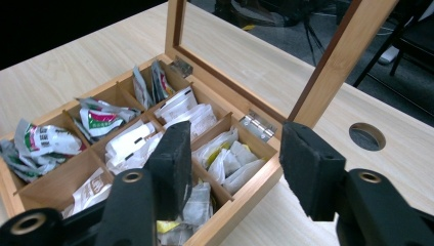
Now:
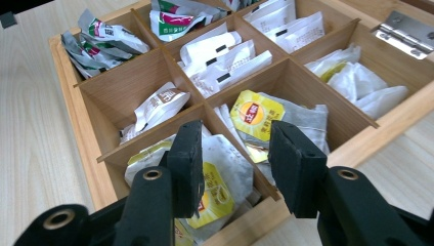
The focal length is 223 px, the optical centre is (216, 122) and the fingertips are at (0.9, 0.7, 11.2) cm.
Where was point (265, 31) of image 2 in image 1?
[174, 117]
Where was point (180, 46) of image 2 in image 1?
[105, 143]
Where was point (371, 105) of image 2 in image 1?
[236, 179]
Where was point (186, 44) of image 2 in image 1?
[110, 141]
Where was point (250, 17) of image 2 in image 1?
[160, 111]
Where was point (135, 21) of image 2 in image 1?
[67, 119]
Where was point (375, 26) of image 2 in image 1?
[241, 117]
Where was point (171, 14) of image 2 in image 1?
[98, 112]
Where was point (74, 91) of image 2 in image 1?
[14, 199]
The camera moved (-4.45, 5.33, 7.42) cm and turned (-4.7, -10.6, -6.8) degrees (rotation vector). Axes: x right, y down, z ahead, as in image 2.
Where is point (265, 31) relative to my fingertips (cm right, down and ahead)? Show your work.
In image 1: (174, 117)
Lens distortion: small
Corrected for the turn = (174, 117) rotated by (4.7, 10.6, 6.8) degrees = (218, 96)
Shift in y = 96 - 31 = 65 px
Pixels from centre = 96 - 122 = -26 px
Depth = (focal length * move down - pixels from centre * move ahead) / shift = (223 * 5.33 - (-26) * 7.42) / 65 = (1188.59 - (-192.92)) / 65 = 1381.51 / 65 = 21.3 cm
Right of the camera = (x - centre x) * depth / focal length = (265 - 216) * 21.3 / 223 = 4.7 cm
Down from the camera = (y - centre y) * depth / focal length = (31 - 122) * 21.3 / 223 = -8.7 cm
From the fingertips = (right, down, depth) - fingertips = (4.7, -8.7, 21.3) - (0.9, 0.7, 11.2) = (3.8, -9.4, 10.1) cm
Between the fingers? no
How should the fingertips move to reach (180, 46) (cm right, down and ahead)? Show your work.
In image 1: (105, 143)
Lens distortion: small
Corrected for the turn = (105, 143) rotated by (4.7, 10.6, 6.8) degrees = (152, 114)
Shift in y = 114 - 46 = 68 px
Pixels from centre = 114 - 122 = -8 px
Depth = (focal length * move down - pixels from centre * move ahead) / shift = (223 * 5.33 - (-8) * 7.42) / 68 = (1188.59 - (-59.36)) / 68 = 1247.95 / 68 = 18.4 cm
Right of the camera = (x - centre x) * depth / focal length = (180 - 216) * 18.4 / 223 = -3.0 cm
Down from the camera = (y - centre y) * depth / focal length = (46 - 122) * 18.4 / 223 = -6.3 cm
From the fingertips = (right, down, depth) - fingertips = (-3.0, -6.3, 18.4) - (0.9, 0.7, 11.2) = (-3.9, -7.0, 7.2) cm
Between the fingers? no
